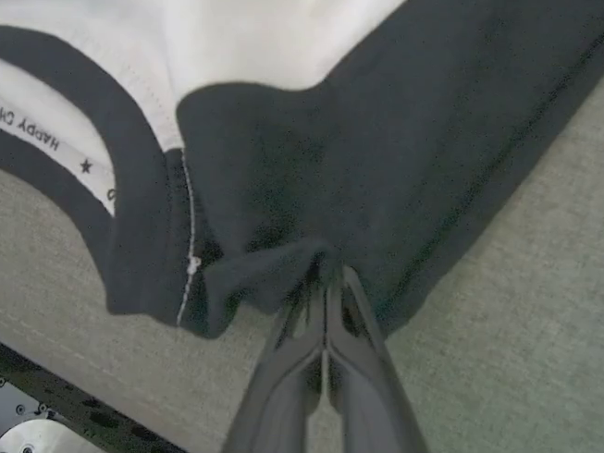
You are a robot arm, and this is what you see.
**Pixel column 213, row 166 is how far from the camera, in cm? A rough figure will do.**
Pixel column 213, row 166 sits about 12 cm away.

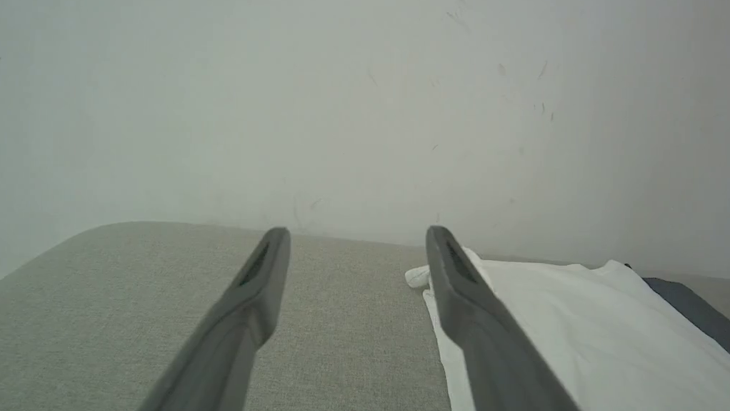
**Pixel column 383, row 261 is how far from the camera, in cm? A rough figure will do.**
Pixel column 383, row 261 sits about 44 cm away.

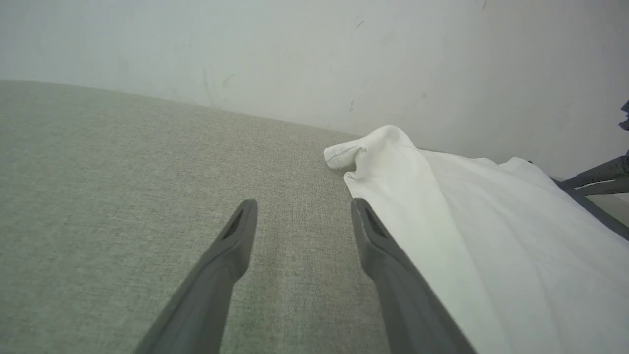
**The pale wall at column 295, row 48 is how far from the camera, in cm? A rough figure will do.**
The pale wall at column 295, row 48 sits about 39 cm away.

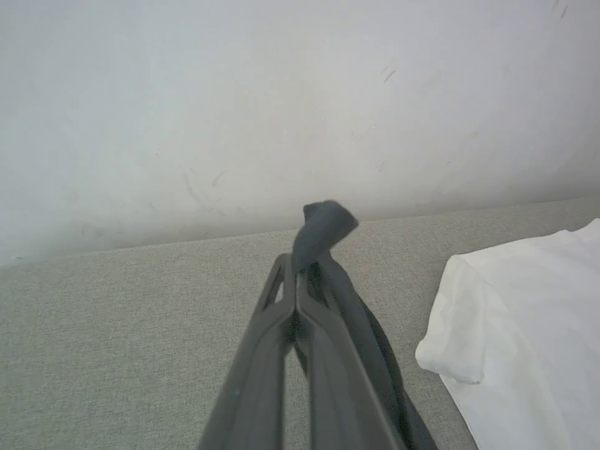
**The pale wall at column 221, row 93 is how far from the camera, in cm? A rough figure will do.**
The pale wall at column 221, row 93 sits about 31 cm away.

